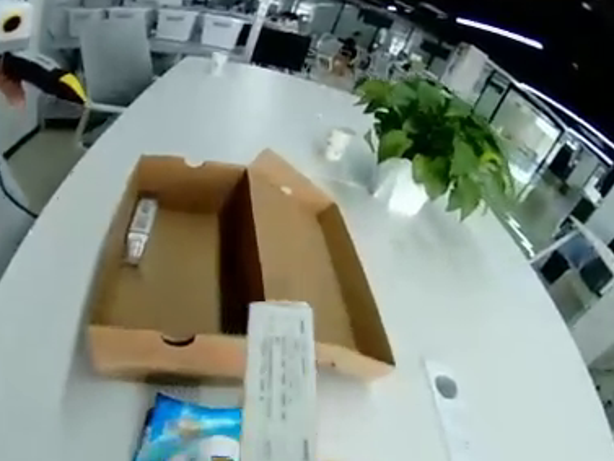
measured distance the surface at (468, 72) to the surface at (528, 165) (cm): 216.9
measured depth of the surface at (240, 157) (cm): 70.0
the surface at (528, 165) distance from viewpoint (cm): 530.6
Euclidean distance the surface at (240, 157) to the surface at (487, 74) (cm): 711.4
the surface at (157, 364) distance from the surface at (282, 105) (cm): 102.7
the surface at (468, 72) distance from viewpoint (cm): 587.8
